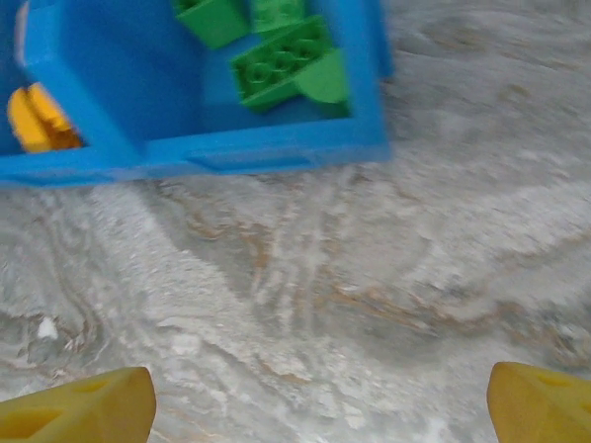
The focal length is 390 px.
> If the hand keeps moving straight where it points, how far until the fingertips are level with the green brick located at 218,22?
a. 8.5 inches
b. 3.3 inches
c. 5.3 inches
a. 8.5 inches
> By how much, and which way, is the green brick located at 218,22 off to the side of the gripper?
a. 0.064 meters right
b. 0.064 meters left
b. 0.064 meters left
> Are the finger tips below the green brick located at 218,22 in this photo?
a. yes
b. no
a. yes
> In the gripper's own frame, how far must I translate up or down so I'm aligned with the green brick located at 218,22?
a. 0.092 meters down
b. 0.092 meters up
b. 0.092 meters up
